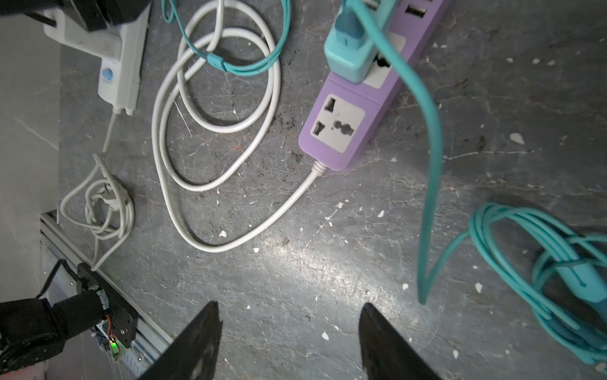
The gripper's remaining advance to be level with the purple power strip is 4.4 inches.
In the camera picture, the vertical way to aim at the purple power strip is up.
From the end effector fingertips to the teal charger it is 5.1 inches.
